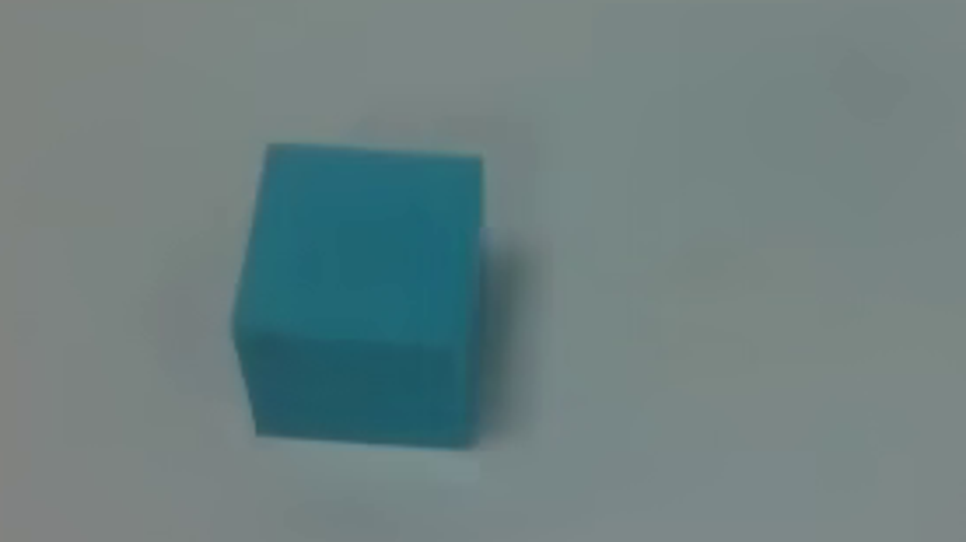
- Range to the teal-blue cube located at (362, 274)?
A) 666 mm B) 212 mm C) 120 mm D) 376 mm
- D) 376 mm
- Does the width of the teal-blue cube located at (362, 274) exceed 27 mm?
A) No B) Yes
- B) Yes
